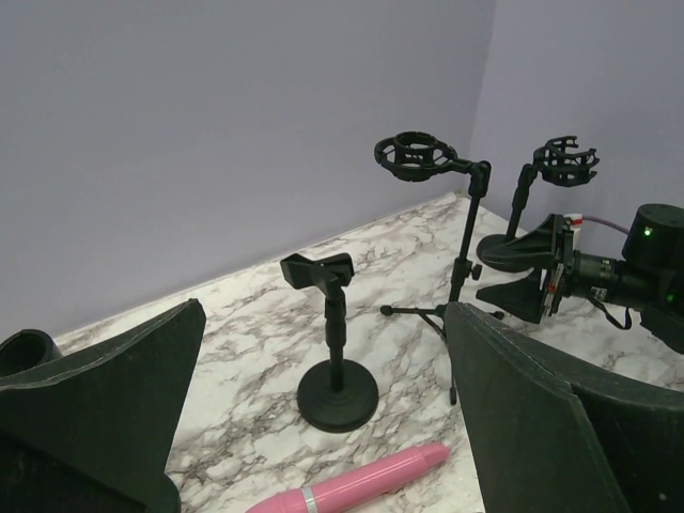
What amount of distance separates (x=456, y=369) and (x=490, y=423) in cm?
2.9

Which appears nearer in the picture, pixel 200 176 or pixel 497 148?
pixel 200 176

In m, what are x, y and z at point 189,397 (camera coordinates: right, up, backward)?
(-0.211, -0.184, -0.566)

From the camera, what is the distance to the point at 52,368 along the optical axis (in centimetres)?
8.8

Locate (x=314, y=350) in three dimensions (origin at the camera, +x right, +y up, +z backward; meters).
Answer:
(-0.045, -0.134, -0.633)

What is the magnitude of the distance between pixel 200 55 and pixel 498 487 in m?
0.624

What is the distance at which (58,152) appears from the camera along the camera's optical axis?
1.760ft

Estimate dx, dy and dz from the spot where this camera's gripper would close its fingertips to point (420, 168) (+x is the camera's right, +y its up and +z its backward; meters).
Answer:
(0.093, 0.126, -0.331)

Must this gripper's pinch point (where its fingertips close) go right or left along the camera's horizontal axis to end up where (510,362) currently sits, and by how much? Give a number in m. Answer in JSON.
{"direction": "right", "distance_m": 0.044}

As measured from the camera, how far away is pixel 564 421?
72mm

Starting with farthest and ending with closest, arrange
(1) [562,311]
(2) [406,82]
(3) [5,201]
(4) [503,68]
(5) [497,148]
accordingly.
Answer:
(5) [497,148] > (4) [503,68] > (2) [406,82] > (1) [562,311] > (3) [5,201]

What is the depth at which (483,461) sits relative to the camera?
0.369 ft

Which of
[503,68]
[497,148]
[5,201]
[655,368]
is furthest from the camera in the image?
[497,148]

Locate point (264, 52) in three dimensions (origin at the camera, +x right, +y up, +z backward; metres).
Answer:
(-0.119, 0.309, -0.617)

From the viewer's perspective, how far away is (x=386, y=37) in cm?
71.6

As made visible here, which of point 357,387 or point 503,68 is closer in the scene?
point 357,387

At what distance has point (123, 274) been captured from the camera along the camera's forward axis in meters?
0.670

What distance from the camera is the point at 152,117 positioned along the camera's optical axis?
576 mm

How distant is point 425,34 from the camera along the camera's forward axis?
0.756 metres

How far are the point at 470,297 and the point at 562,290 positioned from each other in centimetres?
22.7

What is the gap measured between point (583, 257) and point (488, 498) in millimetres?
479

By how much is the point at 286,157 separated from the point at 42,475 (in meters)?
0.695

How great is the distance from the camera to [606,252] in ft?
2.617

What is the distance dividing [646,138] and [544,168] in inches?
6.57

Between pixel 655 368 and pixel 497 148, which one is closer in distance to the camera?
pixel 655 368

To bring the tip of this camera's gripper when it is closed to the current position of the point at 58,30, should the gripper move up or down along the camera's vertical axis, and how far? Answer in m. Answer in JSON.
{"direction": "up", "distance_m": 0.284}

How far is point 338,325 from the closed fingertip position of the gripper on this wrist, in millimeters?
328
